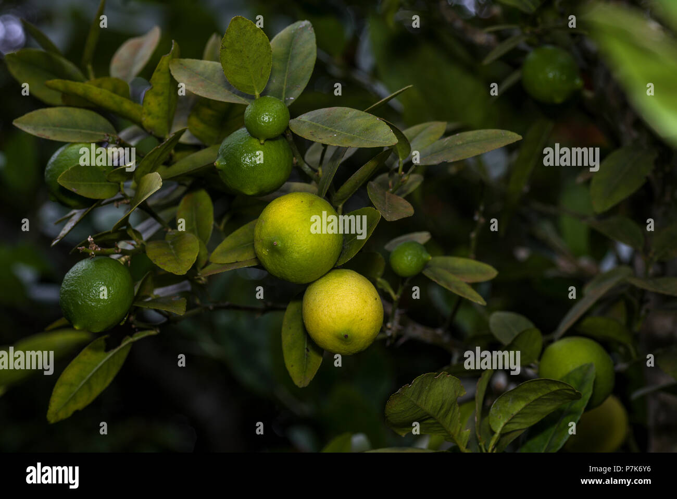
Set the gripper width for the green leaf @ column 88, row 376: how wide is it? 24 mm
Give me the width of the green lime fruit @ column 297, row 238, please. 46 mm
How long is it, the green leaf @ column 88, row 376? 79 mm
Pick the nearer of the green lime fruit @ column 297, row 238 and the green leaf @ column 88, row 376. the green lime fruit
